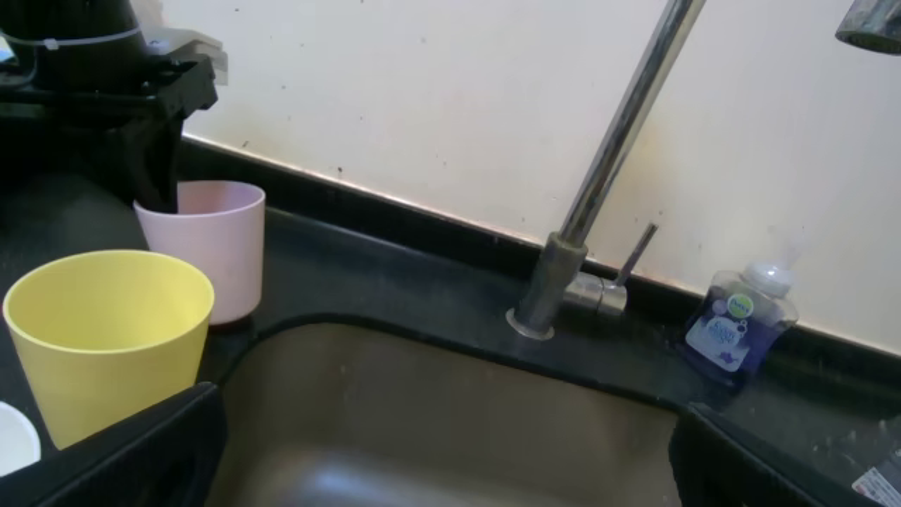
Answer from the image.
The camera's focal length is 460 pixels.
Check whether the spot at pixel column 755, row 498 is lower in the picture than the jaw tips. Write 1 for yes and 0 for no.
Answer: 1
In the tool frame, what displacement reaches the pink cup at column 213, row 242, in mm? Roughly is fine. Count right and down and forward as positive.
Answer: -141, +43, +169
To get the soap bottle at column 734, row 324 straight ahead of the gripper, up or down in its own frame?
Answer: down
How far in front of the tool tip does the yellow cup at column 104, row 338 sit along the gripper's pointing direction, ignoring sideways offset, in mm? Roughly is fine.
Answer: 112
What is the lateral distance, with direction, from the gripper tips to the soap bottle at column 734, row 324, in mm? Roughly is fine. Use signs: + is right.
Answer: +260
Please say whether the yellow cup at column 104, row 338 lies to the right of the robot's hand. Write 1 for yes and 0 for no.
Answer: 0
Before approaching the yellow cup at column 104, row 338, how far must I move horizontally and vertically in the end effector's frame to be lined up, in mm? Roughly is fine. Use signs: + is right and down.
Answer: -177, +70
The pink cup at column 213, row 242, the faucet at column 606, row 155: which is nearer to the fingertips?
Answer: pink cup
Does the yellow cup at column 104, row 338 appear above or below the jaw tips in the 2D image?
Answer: above
